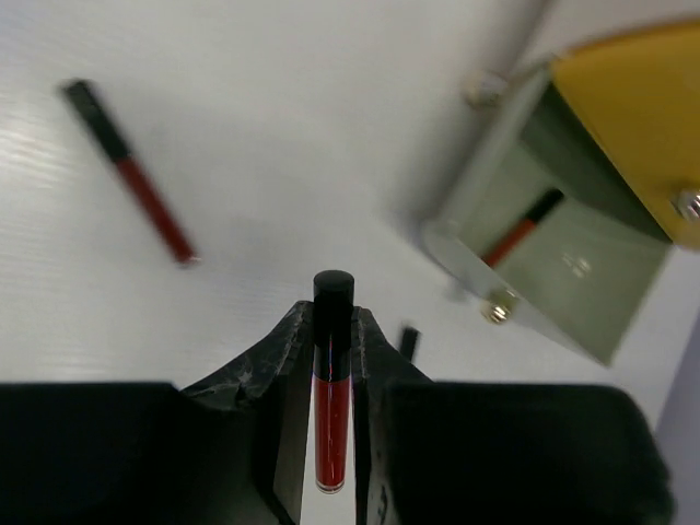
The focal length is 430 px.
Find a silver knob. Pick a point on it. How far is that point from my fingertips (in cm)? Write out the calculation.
Where the fingertips would meet: pixel (332, 314), depth ≈ 14.9 cm
Silver knob: pixel (686, 202), depth ≈ 24.9 cm
Forward = object depth − fingertip depth = 24.9 − 14.9 = 10.0 cm
Right of the fingertips ≈ 20.3 cm
Down from the fingertips ≈ -5.4 cm
Distance = √(forward² + right² + down²) = √(10.0² + 20.3² + (-5.4)²) = 23.3 cm
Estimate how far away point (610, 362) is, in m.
0.34
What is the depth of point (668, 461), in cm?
63.6
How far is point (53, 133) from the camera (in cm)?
20.1
